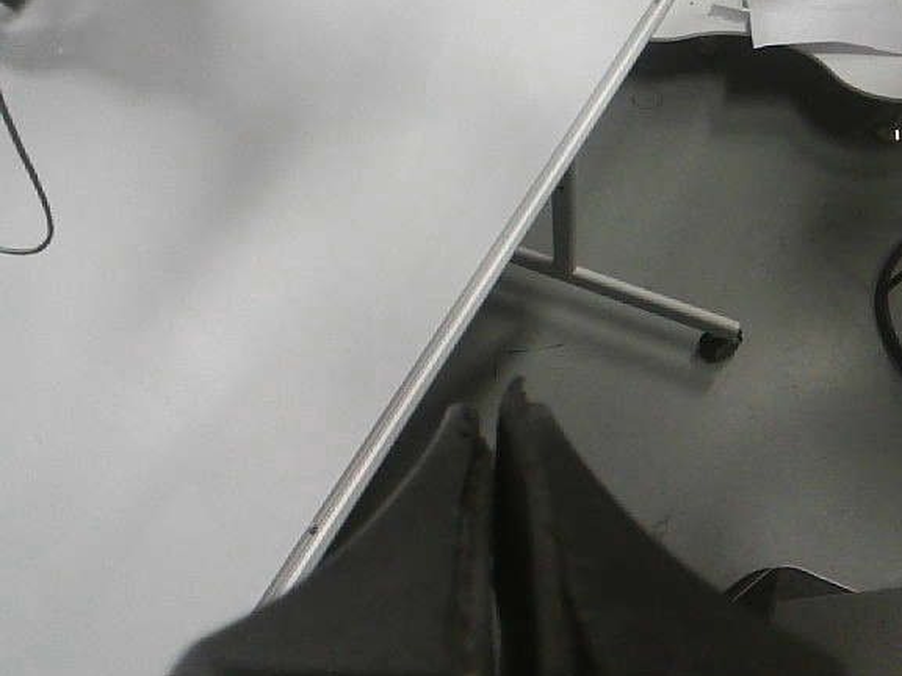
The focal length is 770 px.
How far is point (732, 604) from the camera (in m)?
0.072
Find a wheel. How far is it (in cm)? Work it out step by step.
Position in the image: (714, 349)
Endpoints: (697, 348), (736, 348)
Span in pixels = 736 - 697 = 39 px
Actual span ≈ 6.6 cm
Distance from the camera = focal length × actual span / span in pixels = 770 × 6.6 / 39 = 130.3 cm
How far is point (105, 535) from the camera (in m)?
0.346
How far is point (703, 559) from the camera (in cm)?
115.1
